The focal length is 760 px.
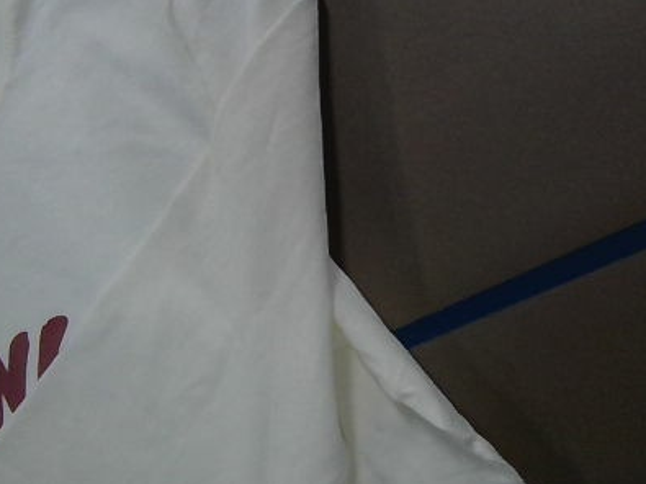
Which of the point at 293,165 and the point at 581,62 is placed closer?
the point at 581,62

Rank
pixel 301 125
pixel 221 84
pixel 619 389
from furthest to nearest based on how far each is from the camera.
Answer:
pixel 221 84 > pixel 301 125 > pixel 619 389

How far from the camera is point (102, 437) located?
0.376 meters

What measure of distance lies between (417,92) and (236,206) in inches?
3.86

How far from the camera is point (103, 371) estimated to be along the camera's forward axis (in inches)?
14.86

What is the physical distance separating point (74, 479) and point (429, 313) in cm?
20.3

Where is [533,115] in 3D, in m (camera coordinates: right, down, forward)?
(0.084, -0.050, 0.298)

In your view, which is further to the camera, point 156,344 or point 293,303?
point 156,344

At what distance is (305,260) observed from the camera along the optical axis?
328 mm

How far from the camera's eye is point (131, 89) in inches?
14.54

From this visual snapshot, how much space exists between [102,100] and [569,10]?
224 millimetres

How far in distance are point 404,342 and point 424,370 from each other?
0.045ft

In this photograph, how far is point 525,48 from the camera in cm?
30.0

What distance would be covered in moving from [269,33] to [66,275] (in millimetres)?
163

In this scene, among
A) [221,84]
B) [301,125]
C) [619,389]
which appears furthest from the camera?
[221,84]

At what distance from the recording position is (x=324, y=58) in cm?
33.2

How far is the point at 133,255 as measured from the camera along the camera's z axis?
37.1 centimetres

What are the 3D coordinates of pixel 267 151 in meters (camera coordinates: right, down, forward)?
(-0.025, -0.040, 0.334)

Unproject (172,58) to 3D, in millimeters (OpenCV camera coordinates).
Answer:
(-72, -88, 359)

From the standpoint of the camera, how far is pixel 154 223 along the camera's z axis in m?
0.367

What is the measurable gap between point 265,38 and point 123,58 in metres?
0.084

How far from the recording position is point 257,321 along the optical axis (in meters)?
0.344
